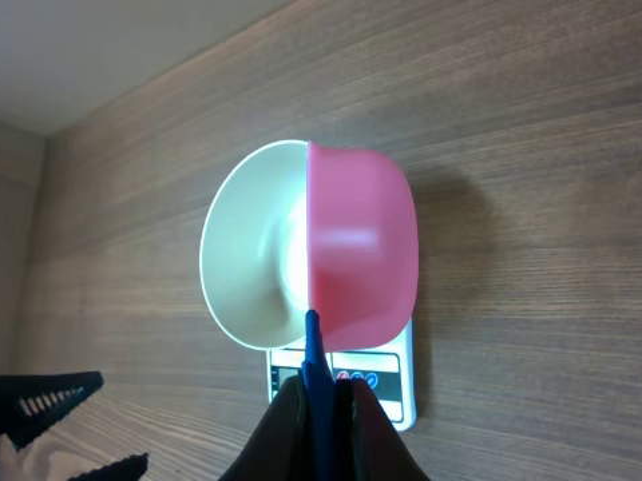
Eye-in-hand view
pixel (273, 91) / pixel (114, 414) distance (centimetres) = 49.5
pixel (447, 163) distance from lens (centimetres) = 37.4
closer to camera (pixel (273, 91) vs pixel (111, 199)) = pixel (273, 91)
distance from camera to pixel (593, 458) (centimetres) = 27.8
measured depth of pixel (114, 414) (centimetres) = 61.3
